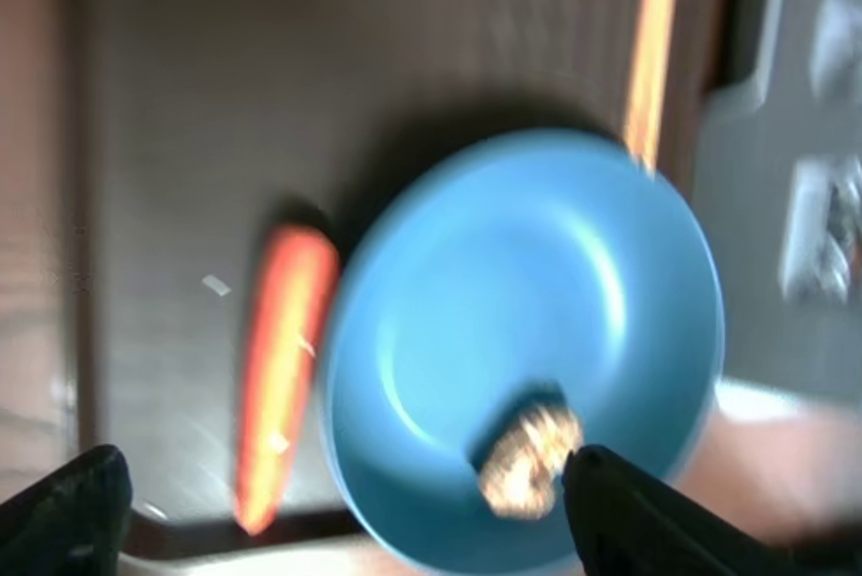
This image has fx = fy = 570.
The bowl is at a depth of 11.5 in.
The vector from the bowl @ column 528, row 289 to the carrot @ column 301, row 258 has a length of 5.0 in.
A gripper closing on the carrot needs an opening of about 1.1 in.
